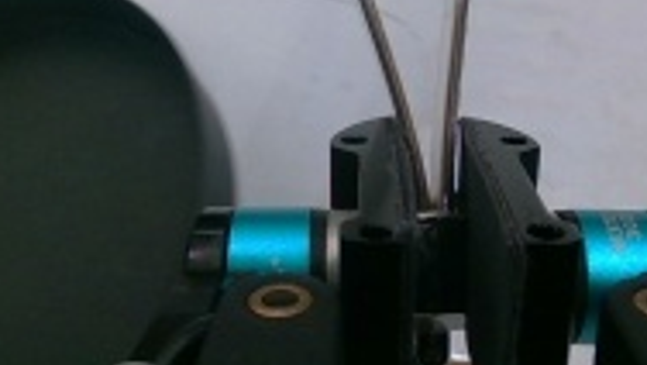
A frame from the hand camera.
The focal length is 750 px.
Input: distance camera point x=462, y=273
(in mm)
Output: Estimated at 96 mm.
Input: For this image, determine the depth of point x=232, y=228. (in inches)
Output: The camera is 3.4 in from point x=232, y=228.
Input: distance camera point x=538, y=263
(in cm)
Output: 7.7 cm or so.
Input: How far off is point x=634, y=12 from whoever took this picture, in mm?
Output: It's roughly 227 mm from the lens.
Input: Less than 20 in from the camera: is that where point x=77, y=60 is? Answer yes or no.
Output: yes
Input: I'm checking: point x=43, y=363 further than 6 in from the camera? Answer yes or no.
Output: yes
